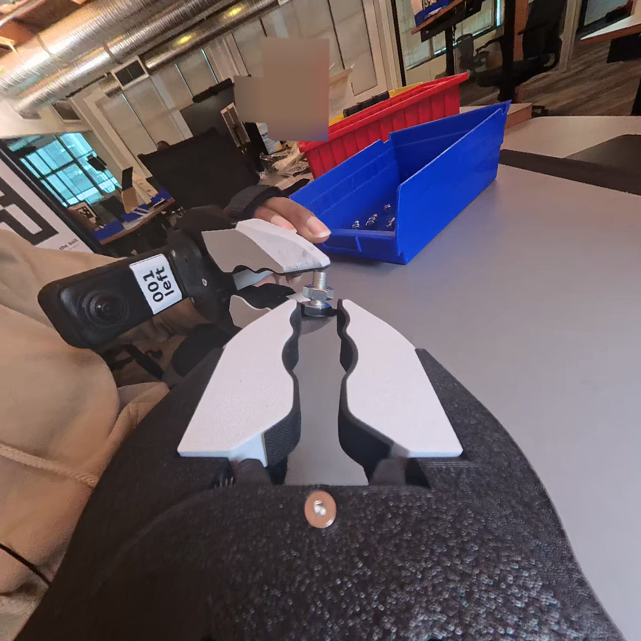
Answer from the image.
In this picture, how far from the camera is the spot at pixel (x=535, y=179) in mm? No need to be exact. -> I'd say 402 millimeters.
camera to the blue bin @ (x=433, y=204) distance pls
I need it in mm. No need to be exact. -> That's 341 millimeters.
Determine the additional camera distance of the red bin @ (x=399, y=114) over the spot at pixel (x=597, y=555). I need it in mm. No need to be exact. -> 531 millimeters, approximately.
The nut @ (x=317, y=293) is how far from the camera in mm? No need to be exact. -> Its depth is about 130 millimeters.
